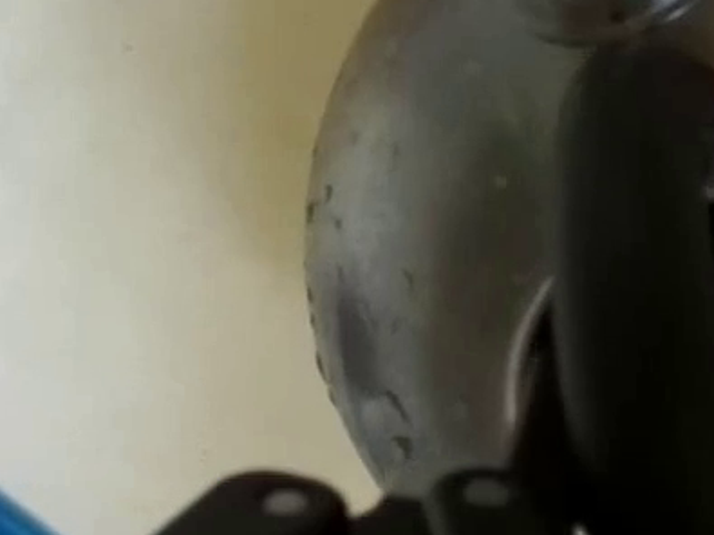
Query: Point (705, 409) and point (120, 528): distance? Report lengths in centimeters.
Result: 29.4
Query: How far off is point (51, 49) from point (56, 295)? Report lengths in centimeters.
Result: 7.0
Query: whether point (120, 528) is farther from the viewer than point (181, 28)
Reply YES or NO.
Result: YES.
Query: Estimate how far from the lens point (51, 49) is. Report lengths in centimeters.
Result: 34.7
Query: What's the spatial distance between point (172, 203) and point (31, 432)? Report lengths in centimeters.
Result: 8.5
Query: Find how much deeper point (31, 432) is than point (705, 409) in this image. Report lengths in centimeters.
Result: 25.7
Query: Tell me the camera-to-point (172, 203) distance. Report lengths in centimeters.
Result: 36.1
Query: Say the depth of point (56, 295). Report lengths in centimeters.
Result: 37.2
